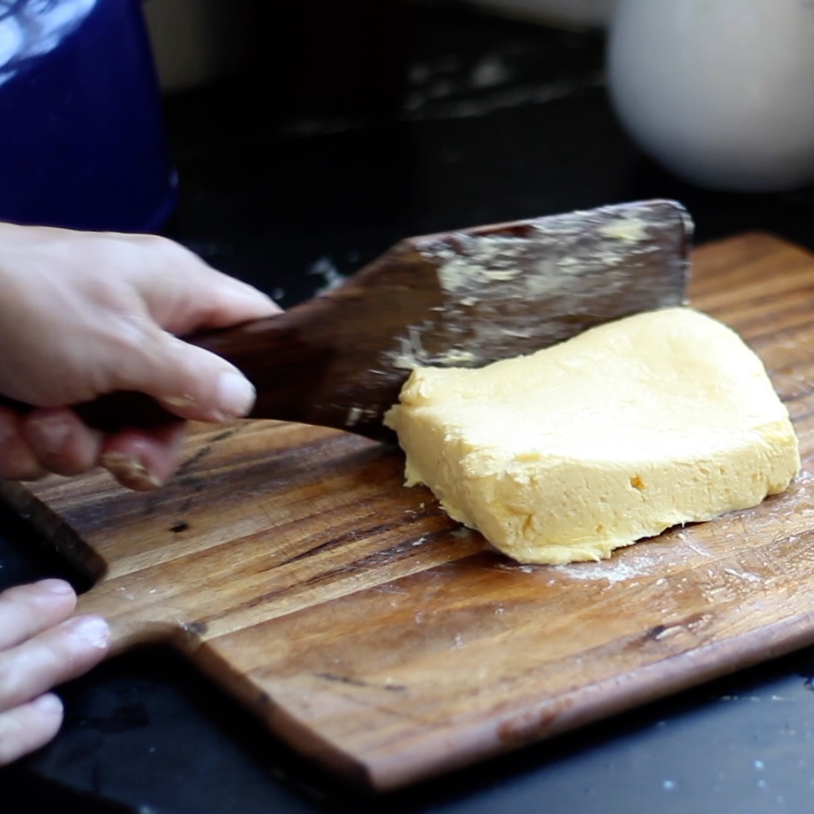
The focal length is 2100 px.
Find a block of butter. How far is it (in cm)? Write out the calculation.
Pixel: (599, 438)
Edges: (405, 461), (784, 414)
Size in pixels = sqrt((784 - 405)^2 + (461 - 414)^2) = 382 px
Physical size: about 11.9 cm
Distance = focal length * physical size / size in pixels = 2100 * 11.9 / 382 = 65.4 cm
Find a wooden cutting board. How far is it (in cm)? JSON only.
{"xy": [646, 617], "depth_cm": 60.6}
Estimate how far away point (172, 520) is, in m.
0.653
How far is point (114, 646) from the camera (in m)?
0.598
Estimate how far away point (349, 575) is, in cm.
62.5
